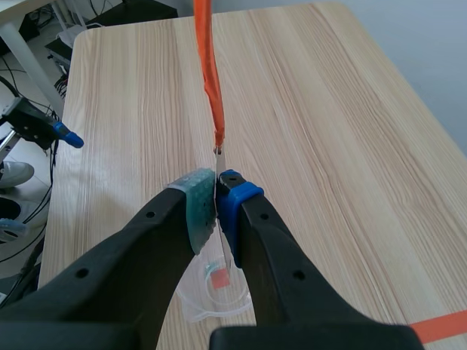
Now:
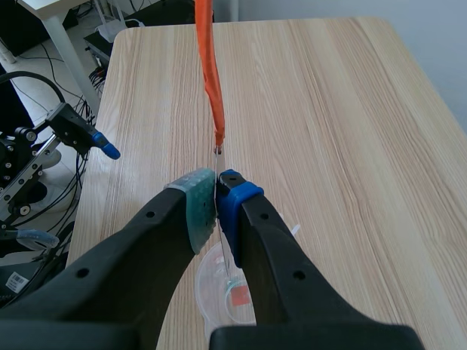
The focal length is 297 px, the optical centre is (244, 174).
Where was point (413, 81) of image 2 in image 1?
[373, 60]
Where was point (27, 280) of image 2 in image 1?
[5, 295]
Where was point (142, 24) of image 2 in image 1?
[103, 26]
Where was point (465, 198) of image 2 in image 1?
[429, 163]
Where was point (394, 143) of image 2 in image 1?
[358, 119]
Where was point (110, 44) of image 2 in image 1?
[73, 49]
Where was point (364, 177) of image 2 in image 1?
[332, 153]
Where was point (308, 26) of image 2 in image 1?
[268, 15]
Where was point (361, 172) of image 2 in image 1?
[329, 149]
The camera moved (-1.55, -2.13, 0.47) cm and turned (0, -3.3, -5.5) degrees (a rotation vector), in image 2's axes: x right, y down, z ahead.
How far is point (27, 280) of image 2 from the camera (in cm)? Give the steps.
Match in image 1: (5, 295)
Lens distortion: too large to triangulate
Depth by eye ≈ 53.5 cm
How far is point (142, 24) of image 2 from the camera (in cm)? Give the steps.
Match in image 1: (103, 26)
Lens distortion: small
Corrected for the turn = (103, 26) rotated by (0, 3.3, 5.5) degrees = (138, 18)
Shift in y = 18 − 24 = -6 px, too small to triangulate
Depth by eye ≈ 113.8 cm
